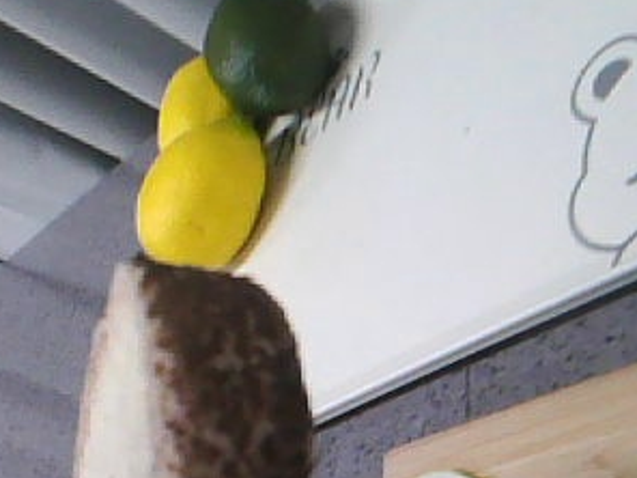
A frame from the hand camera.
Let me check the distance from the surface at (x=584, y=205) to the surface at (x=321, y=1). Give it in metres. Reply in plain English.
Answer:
Close to 0.280 metres.
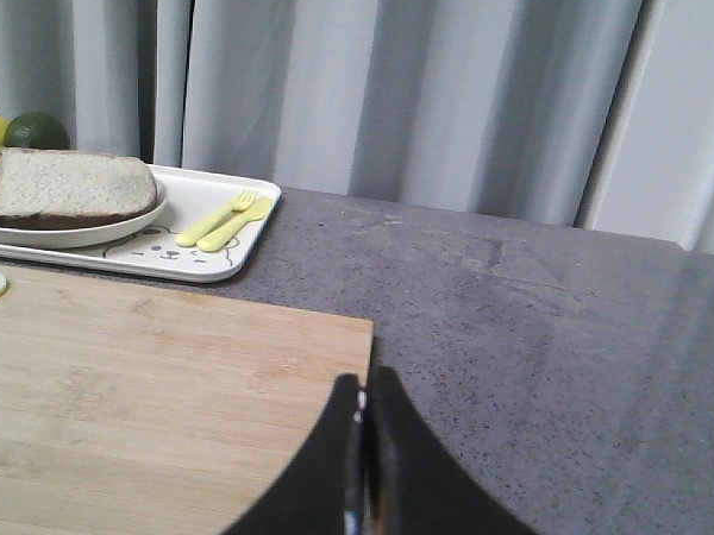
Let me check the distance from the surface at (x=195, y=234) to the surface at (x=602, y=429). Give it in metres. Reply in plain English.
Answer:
Close to 0.394 metres.
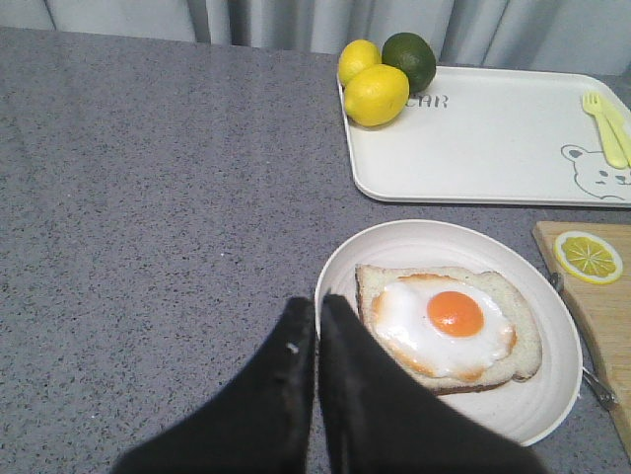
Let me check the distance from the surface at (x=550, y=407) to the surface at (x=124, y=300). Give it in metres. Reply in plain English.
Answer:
Close to 0.321 metres.
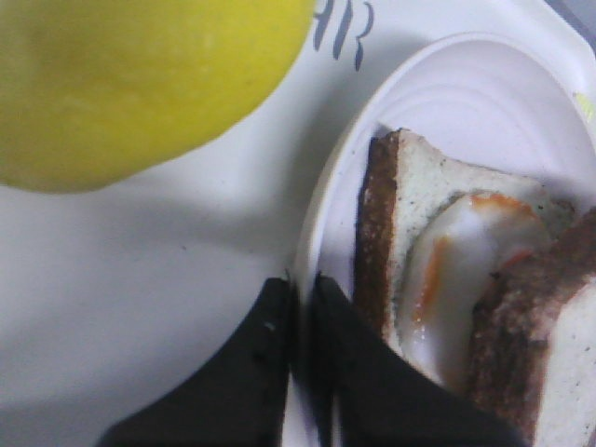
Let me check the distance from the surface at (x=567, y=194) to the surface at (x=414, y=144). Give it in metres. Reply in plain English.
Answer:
Close to 0.111 metres.
